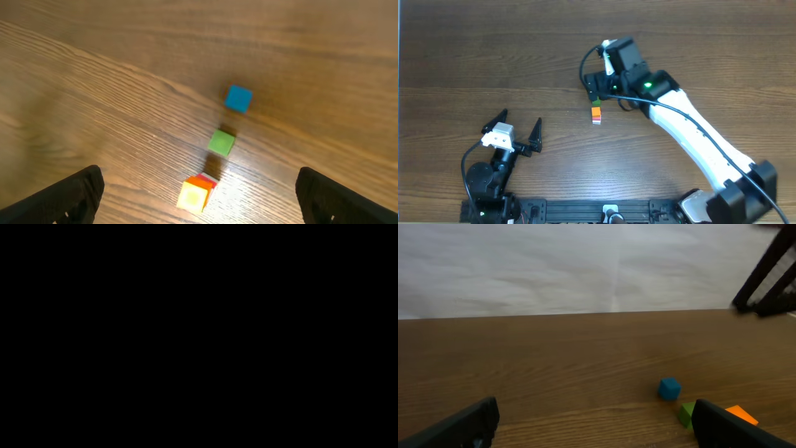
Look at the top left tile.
the green cube near (221, 142) distance from lens (metres) = 0.251
the red cube near (210, 181) distance from the yellow cube near (192, 195) (metres) = 0.041
the blue cube near (238, 98) ↔ the surface at (302, 118) distance (metres) = 0.087
camera range to the blue cube near (238, 98) (metres) = 0.255
depth offset the red cube near (210, 181) relative to the yellow cube near (192, 195) (metres) = 0.035
the surface at (382, 184) → the green cube near (221, 142) length (metres) = 0.190
